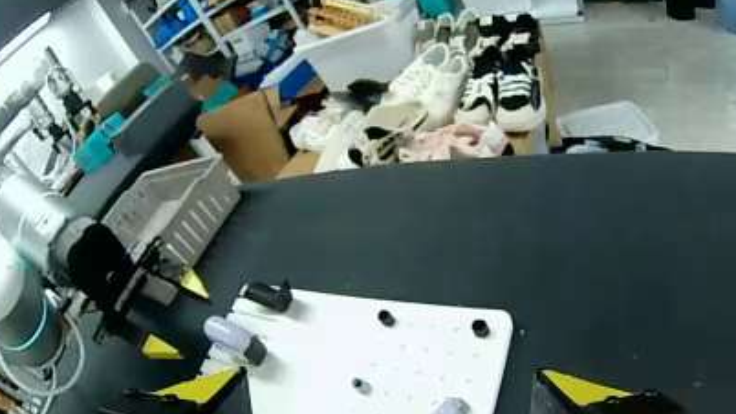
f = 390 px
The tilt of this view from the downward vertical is 53°.
